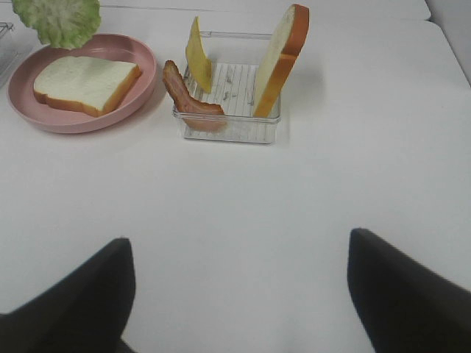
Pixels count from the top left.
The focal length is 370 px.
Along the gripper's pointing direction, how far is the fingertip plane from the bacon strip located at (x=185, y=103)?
35.2 centimetres
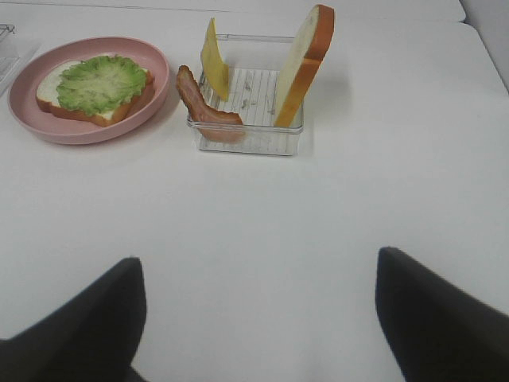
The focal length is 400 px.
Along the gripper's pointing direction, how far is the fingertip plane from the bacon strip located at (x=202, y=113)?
35.2 centimetres
